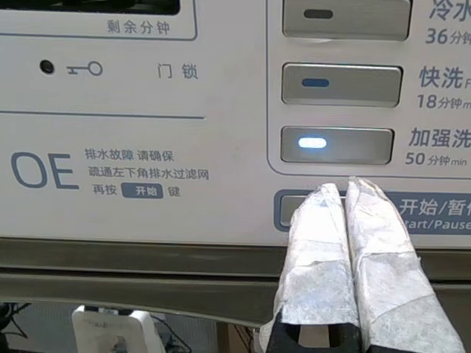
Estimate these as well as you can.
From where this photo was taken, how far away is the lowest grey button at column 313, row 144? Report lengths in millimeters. Approximately 130 mm.
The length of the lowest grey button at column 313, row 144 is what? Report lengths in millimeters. Approximately 30 mm.
